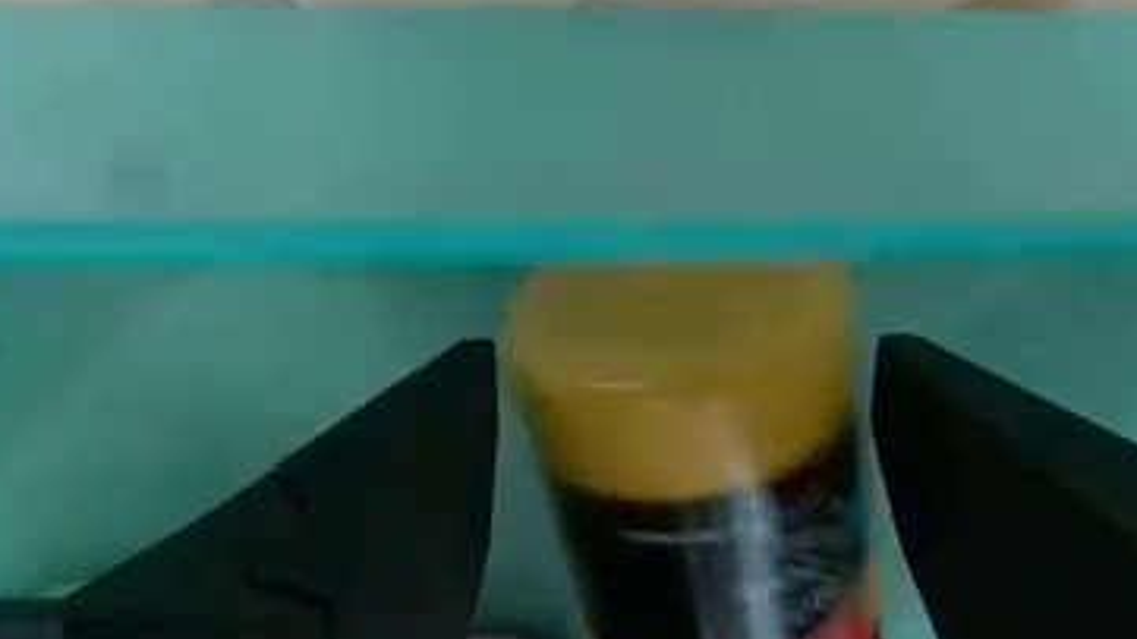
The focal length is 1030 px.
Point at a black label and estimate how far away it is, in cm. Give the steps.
Location: (697, 577)
Opposite edges: (585, 593), (860, 541)
Span in pixels = sqrt((860 - 585)**2 + (593 - 541)**2) = 280 px
True span ~ 2.5 cm
Distance from the camera = focal length * true span / span in pixels = 1030 * 2.5 / 280 = 9.2 cm
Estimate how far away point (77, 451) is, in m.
0.123
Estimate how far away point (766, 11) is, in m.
0.111
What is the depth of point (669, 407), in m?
0.082
